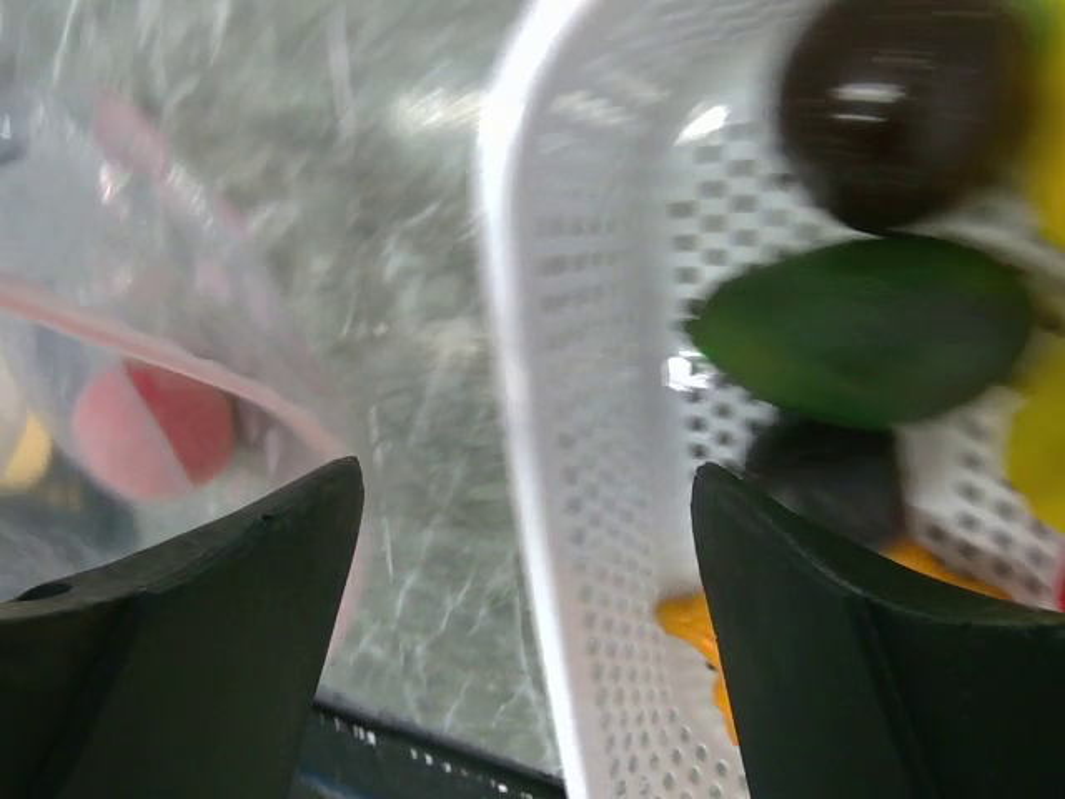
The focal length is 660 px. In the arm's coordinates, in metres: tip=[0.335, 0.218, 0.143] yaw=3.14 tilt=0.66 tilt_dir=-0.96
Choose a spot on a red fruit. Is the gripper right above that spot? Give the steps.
Red fruit: at (153, 428)
Spot straight below the gripper: (665, 343)
Offset right in the picture ≈ -0.244 m
Offset up in the picture ≈ -0.056 m
Picture right, in the arm's axes = (cos(yaw), sin(yaw)) = (cos(3.14), sin(3.14)) = (-1.000, 0.002)
Picture up, in the arm's axes = (-sin(yaw), cos(yaw)) = (-0.002, -1.000)
Move = offset right * picture right + offset up * picture up = -0.244 * (-1.000, 0.002) + (-0.056) * (-0.002, -1.000) = (0.244, 0.056) m
Target = tip + move = (0.335, 0.218) + (0.244, 0.056) = (0.579, 0.274) m
Distance to move = sqrt(0.244^2 + 0.056^2) = 0.250 m
Lined up (within 0.02 m)? 0.250 >= 0.02, so no
